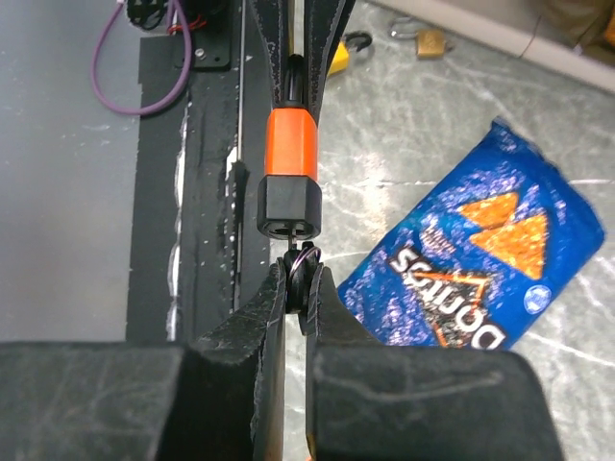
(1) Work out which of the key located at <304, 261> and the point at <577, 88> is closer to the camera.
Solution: key located at <304, 261>
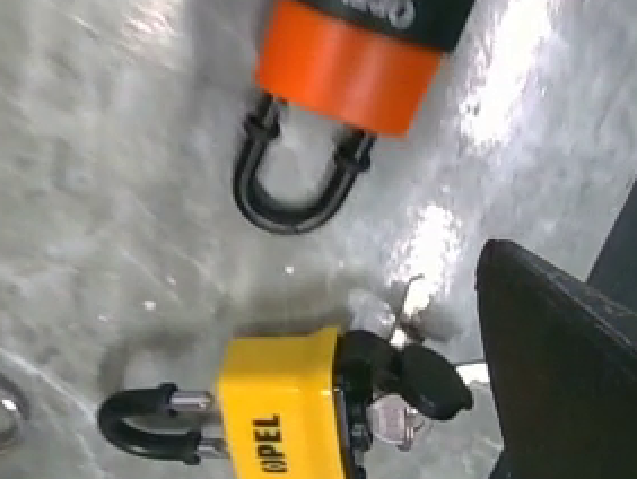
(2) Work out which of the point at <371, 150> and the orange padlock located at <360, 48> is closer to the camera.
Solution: orange padlock located at <360, 48>
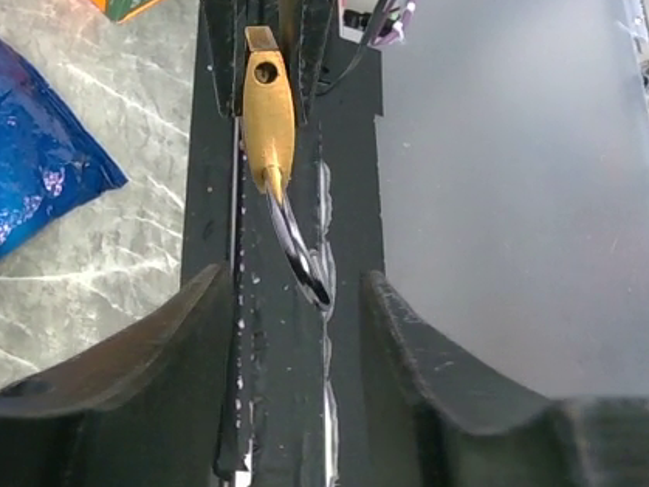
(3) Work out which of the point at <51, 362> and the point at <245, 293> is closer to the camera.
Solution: point at <51, 362>
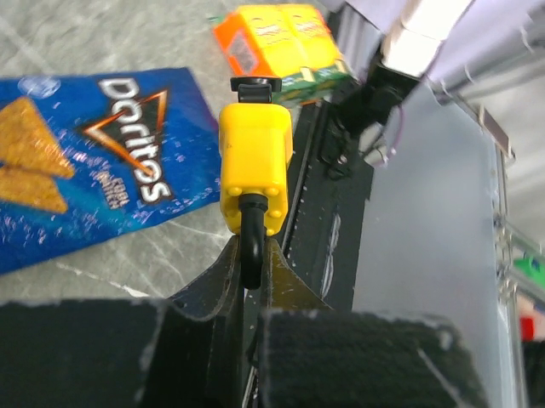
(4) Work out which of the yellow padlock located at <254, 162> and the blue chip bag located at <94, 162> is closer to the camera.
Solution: yellow padlock
